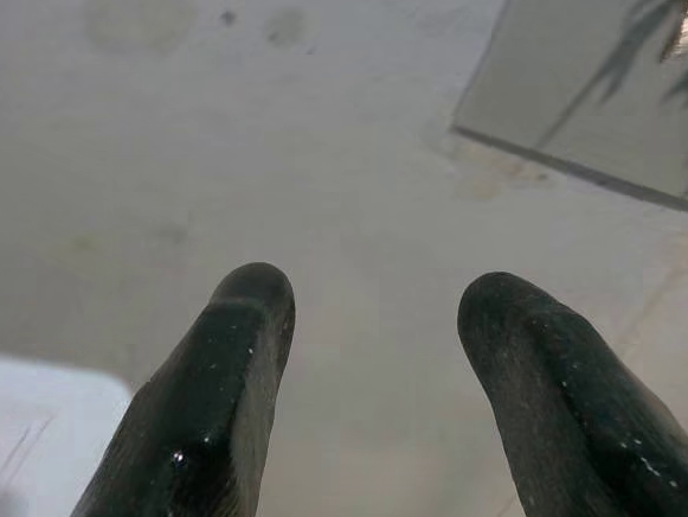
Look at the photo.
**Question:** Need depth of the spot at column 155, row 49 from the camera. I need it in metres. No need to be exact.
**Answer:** 0.36 metres.

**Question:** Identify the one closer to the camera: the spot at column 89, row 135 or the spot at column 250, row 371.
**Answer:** The spot at column 250, row 371.

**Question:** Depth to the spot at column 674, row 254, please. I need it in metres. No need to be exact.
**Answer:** 0.48 metres.

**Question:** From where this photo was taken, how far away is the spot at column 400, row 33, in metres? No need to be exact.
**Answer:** 0.36 metres.

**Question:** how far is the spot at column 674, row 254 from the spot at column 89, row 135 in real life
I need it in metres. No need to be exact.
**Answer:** 0.56 metres.

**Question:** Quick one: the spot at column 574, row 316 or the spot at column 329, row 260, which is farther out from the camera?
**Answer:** The spot at column 329, row 260.

